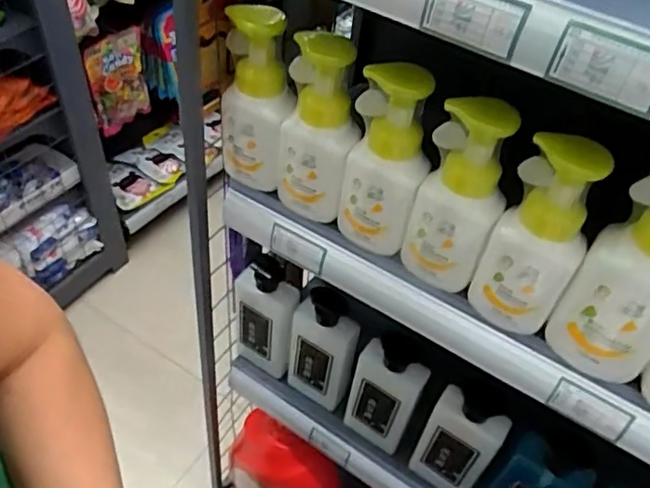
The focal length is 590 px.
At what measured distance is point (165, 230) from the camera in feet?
5.638

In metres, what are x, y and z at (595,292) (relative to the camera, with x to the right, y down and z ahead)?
(0.216, 0.039, 0.475)

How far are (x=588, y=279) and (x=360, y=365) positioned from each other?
0.330 meters

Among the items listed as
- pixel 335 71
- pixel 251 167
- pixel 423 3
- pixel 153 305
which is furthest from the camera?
pixel 153 305

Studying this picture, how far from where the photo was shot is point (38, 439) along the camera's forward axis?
32.8 centimetres

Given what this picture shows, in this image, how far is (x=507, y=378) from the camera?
0.550 m

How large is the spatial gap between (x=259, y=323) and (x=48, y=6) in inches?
32.13

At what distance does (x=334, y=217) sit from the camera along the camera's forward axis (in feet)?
2.000

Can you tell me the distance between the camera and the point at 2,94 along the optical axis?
3.908 feet

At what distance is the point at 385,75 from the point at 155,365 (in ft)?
4.090

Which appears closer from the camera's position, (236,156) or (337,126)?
(337,126)

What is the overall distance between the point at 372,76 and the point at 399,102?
3.4 centimetres

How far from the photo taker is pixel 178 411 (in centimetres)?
148.9

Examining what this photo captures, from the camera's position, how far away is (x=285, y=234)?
2.038ft

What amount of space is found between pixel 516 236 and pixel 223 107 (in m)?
0.312

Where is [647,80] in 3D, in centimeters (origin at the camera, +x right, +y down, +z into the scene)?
(19.6, -9.9, 36.1)

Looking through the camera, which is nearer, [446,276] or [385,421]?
[446,276]

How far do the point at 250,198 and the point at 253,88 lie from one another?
0.117m

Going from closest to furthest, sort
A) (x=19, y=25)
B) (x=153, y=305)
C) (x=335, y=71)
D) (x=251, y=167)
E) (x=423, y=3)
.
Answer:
(x=423, y=3) → (x=335, y=71) → (x=251, y=167) → (x=19, y=25) → (x=153, y=305)

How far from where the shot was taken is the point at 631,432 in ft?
1.655

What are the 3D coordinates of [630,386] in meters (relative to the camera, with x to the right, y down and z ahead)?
(0.258, 0.120, 0.501)

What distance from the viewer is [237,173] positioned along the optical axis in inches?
25.32

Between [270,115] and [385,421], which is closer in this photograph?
[270,115]
